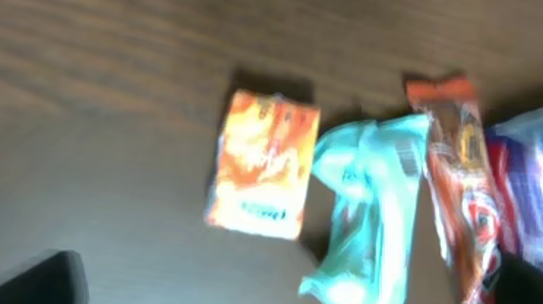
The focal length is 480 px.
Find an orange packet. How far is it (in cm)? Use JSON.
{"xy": [271, 124], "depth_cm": 26.4}
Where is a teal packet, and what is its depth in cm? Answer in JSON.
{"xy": [369, 165], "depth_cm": 26.3}
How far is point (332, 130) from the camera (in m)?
0.302
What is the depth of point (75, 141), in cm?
27.1
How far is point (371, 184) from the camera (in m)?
0.263
